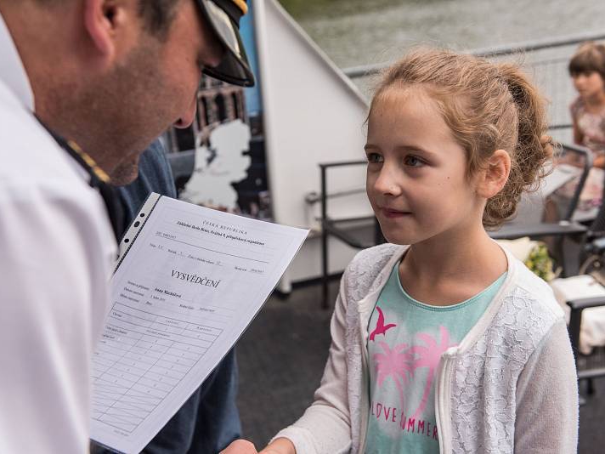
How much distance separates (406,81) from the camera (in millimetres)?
946

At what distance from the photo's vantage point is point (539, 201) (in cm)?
253

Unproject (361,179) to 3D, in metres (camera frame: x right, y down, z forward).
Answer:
(0.32, -0.26, 3.36)

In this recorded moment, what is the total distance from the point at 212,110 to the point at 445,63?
6.53 ft

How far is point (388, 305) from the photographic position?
1021 millimetres

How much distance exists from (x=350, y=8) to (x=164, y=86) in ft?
26.6

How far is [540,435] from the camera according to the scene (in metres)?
0.86

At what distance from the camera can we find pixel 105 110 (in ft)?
2.14

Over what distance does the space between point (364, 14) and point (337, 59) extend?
182 centimetres

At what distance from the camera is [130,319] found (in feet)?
2.81

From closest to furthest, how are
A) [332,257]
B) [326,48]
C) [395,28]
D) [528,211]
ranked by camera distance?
[528,211] < [332,257] < [326,48] < [395,28]

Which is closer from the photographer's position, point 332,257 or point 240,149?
point 240,149

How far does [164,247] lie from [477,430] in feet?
1.74

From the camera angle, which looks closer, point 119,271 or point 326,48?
point 119,271

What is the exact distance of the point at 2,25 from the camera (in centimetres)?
54

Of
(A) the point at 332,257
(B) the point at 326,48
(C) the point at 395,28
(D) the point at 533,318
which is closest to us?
(D) the point at 533,318

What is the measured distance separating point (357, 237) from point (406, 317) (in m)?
2.16

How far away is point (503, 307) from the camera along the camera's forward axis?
0.91m

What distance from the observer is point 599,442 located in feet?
7.15

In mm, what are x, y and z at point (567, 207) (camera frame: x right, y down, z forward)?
(1124, -85, 2594)

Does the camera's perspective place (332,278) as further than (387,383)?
Yes

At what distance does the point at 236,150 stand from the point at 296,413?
4.15 feet

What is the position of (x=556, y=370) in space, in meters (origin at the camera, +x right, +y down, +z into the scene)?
(0.36, 0.20, 0.86)
